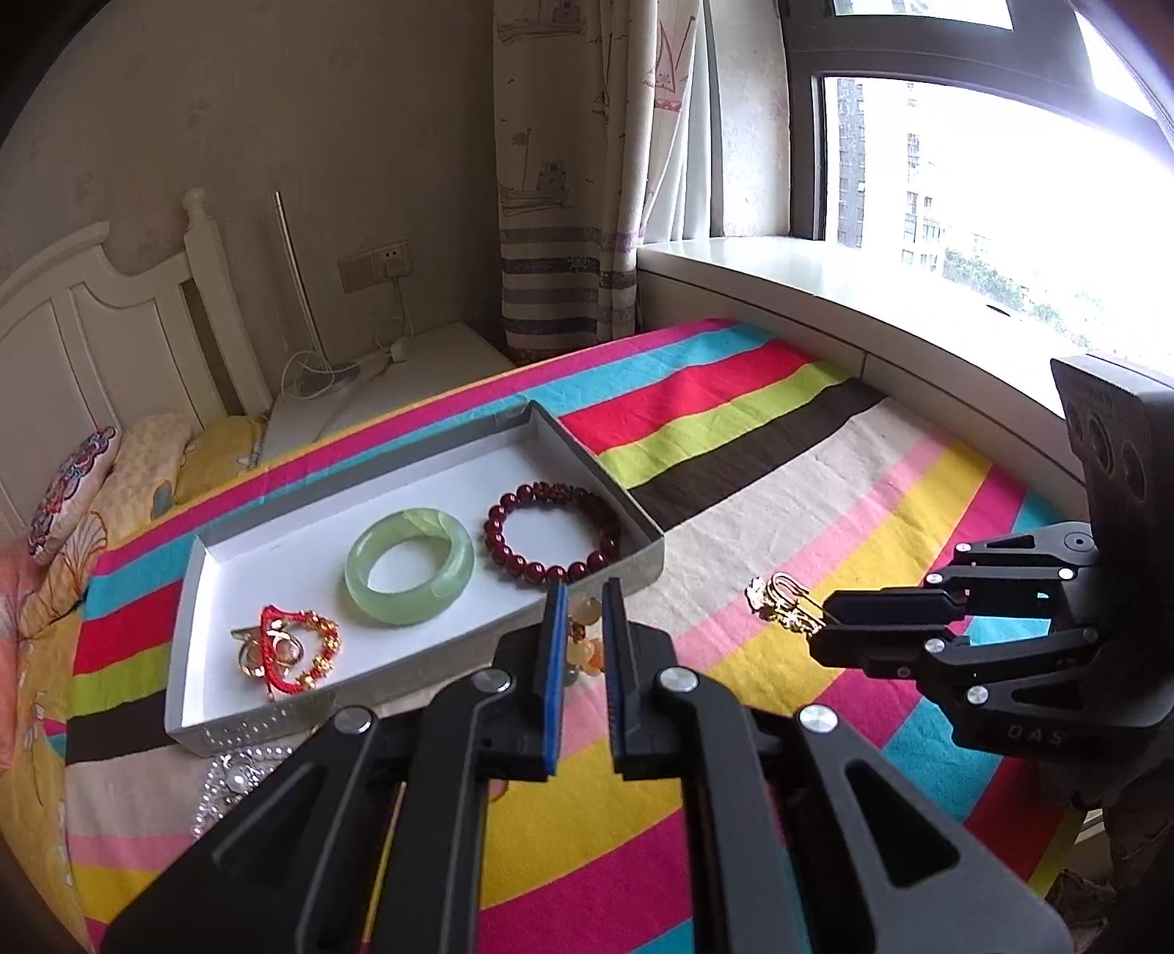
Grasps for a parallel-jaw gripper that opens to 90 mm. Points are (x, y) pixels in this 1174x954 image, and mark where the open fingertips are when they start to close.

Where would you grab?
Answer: [[347, 606], [480, 537]]

